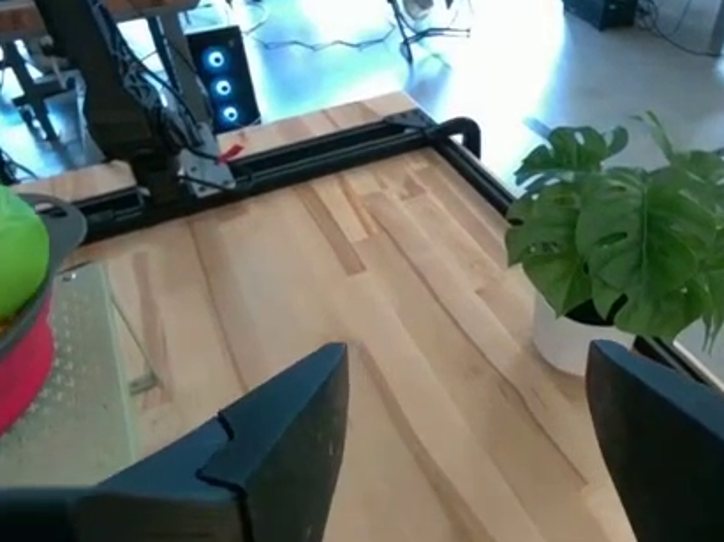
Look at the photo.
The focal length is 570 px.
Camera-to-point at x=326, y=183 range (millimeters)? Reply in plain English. The point at x=326, y=183 sits 782 millimetres from the camera.
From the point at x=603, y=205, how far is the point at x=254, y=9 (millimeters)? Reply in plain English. The point at x=603, y=205 and the point at x=254, y=9 are 4149 millimetres apart.
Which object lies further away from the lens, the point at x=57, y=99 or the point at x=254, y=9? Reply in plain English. Between the point at x=57, y=99 and the point at x=254, y=9, the more distant from the lens is the point at x=254, y=9.
